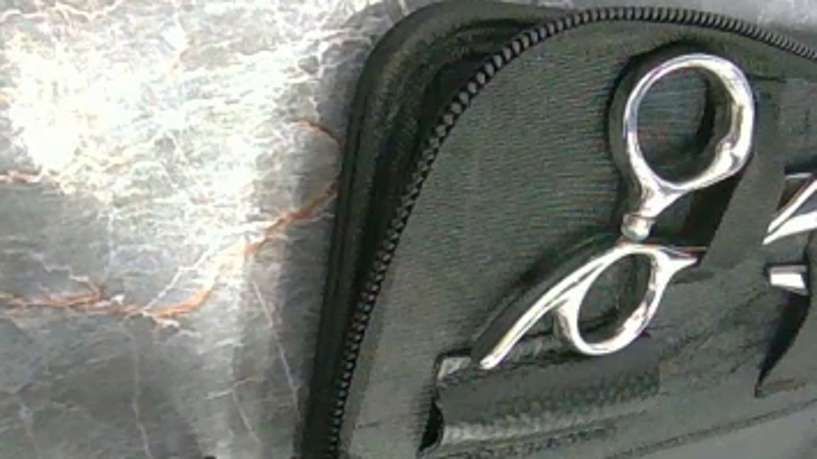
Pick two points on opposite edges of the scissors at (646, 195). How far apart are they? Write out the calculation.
Physical span ≈ 5.4 cm
Opposite edges: (565, 339), (724, 58)
Span in the image = √((724 - 565)² + (339 - 58)²) = 323 px
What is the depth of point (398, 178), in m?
0.14
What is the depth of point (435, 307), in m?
0.15
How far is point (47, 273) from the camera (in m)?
0.12
